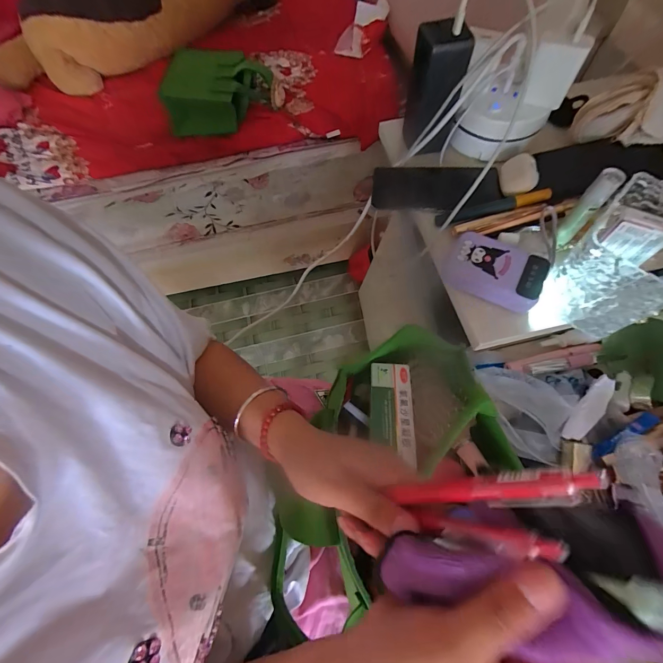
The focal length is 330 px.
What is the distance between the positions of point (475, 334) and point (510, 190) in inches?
7.69

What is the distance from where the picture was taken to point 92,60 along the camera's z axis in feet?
3.22

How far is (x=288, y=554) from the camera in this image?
367 millimetres

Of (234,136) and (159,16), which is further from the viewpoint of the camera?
(159,16)

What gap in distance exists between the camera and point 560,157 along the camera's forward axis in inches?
17.10

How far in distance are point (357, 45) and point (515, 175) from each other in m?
0.90

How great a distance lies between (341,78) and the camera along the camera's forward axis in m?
0.92

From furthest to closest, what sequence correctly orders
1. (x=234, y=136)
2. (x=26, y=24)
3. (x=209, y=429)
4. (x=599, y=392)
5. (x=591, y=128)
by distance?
1. (x=26, y=24)
2. (x=234, y=136)
3. (x=591, y=128)
4. (x=599, y=392)
5. (x=209, y=429)

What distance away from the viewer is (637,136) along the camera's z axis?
38.8 centimetres

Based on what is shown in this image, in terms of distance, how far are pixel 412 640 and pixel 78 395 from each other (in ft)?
0.70

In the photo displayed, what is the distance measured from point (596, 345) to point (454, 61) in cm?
38.1

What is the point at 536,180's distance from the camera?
1.270 feet

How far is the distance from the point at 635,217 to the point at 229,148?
0.87m

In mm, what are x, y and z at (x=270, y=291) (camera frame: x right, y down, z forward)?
(-231, -150, 1242)

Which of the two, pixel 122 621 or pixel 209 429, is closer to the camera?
pixel 122 621

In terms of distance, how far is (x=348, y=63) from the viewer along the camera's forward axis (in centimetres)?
97.4

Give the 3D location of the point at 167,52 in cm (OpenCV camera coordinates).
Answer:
(-49.9, -85.1, 99.3)

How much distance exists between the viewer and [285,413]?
276 mm

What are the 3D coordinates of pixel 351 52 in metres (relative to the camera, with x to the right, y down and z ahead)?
(0.060, -0.824, 0.962)

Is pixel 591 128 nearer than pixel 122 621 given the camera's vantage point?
No

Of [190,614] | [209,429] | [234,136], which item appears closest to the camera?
[190,614]

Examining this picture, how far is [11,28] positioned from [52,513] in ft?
5.43

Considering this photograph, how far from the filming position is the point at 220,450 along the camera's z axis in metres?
0.27
